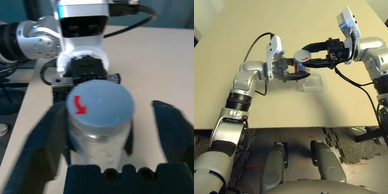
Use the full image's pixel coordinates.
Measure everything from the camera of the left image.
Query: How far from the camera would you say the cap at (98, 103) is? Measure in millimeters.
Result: 114 mm.
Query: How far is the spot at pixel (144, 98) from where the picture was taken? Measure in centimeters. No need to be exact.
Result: 38 cm.
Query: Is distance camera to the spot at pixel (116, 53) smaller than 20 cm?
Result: No.
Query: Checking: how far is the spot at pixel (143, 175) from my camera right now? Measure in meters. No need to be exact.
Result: 0.06 m.
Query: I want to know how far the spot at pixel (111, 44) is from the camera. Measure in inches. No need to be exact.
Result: 23 in.
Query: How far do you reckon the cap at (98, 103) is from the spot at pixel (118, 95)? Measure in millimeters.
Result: 17 mm.
